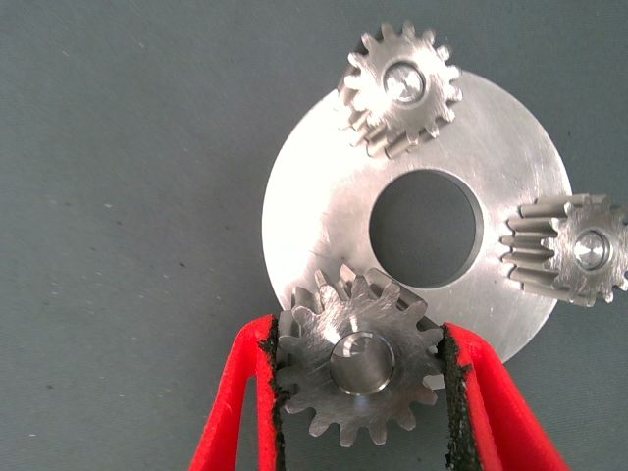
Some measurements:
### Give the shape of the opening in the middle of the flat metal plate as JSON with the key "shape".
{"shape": "circle"}

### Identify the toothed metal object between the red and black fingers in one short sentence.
It is a silver metal gear.

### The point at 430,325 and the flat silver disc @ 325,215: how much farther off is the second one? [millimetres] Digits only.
57

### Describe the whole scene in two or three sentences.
A gripper with red and black fingers is around a silver gear at the bottom of the view. Behind it, a flat metal ring with a hole in its centre lies on a dark grey surface, with two more gears standing on it, one at the top and one at the right.

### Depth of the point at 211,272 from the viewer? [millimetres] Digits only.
154

